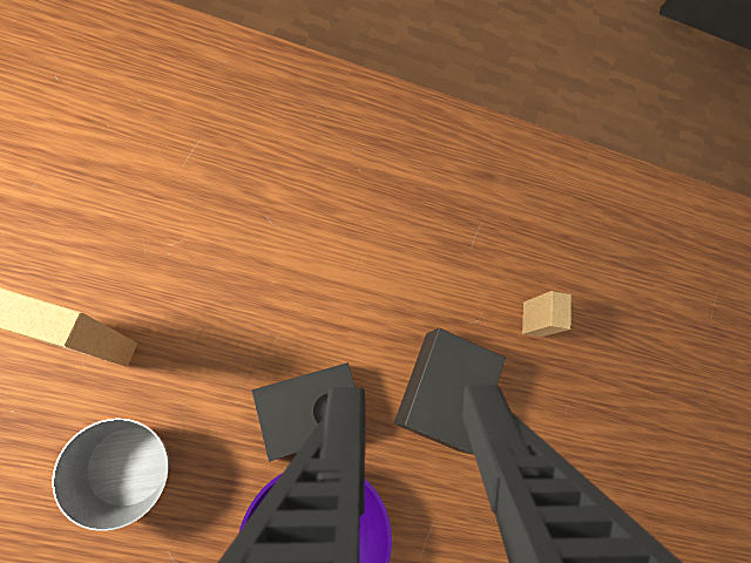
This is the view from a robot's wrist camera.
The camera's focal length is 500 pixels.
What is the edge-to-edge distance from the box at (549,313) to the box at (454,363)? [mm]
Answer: 45 mm.
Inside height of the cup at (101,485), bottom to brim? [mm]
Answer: 46 mm.
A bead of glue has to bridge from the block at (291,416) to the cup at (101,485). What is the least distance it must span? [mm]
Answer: 66 mm.
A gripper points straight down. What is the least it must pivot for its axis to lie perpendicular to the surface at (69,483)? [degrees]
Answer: 82 deg.
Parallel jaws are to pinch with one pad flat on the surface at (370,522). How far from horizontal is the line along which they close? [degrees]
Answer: 35 deg.
